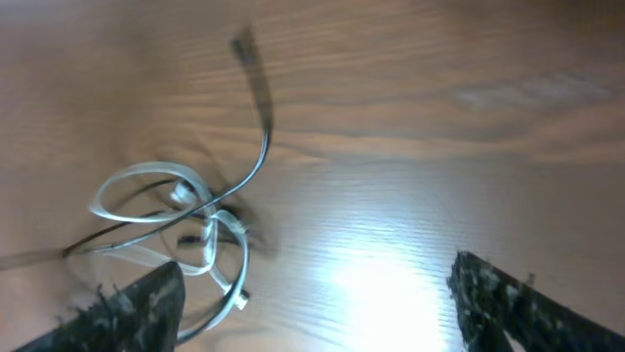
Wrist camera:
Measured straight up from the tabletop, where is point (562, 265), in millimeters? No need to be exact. 0
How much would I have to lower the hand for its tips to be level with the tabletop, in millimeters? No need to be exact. 175
